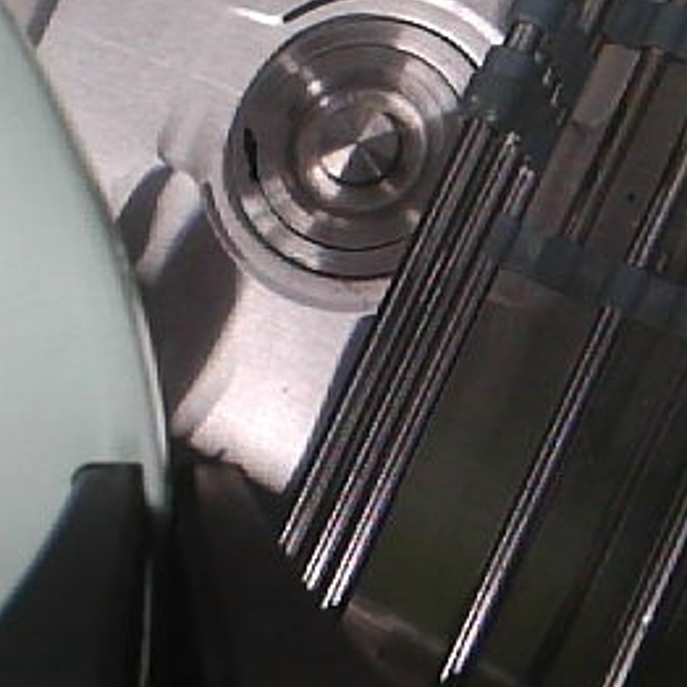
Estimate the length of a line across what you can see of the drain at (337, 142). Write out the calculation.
Physical size: about 10.5 cm
Endpoints: (285, 258), (393, 18)
Size in pixels = sqrt((393 - 285)^2 + (258 - 18)^2) = 263 px
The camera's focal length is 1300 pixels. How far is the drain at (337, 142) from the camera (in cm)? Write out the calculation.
Depth = focal length * physical size / size in pixels = 1300 * 10.5 / 263 = 51.9 cm
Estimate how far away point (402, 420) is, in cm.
30.2
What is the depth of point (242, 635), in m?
0.087
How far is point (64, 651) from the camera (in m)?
0.084
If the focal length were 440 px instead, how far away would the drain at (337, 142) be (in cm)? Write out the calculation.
Depth = focal length * physical size / size in pixels = 440 * 10.5 / 263 = 17.6 cm
